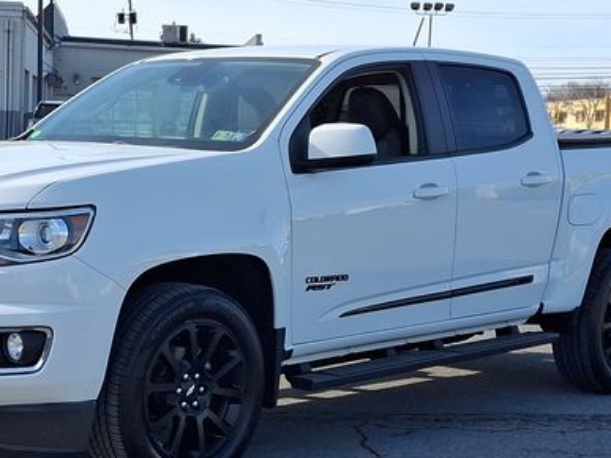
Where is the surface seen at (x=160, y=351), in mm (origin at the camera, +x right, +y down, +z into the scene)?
(-598, 504, 5240)

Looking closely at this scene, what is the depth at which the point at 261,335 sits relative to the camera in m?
5.86

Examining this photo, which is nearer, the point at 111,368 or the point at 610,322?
the point at 111,368

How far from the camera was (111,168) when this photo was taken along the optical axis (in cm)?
522

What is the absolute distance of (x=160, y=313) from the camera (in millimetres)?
5202

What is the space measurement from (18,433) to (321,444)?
1.97 metres

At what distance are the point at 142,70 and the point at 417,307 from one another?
2.00 m

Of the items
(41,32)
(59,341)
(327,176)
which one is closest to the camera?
(59,341)

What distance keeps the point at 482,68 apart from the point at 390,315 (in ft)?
5.77

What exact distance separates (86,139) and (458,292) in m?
2.10

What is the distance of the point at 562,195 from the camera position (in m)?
7.48

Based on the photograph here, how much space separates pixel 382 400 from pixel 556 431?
1128mm

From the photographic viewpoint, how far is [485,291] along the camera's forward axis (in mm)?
6987

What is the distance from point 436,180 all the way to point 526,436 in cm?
146

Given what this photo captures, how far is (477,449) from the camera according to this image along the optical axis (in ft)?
21.4

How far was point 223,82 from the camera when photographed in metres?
6.46

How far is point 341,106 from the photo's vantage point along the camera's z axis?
663 centimetres

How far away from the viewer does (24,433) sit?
16.2 feet

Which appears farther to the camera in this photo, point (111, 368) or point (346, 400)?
point (346, 400)

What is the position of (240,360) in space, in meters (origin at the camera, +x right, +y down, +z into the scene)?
(-0.28, 0.58, 5.58)

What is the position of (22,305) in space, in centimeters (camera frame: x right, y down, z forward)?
(-107, 29, 481)

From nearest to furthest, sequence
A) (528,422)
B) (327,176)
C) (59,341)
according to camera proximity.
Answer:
(59,341) < (327,176) < (528,422)
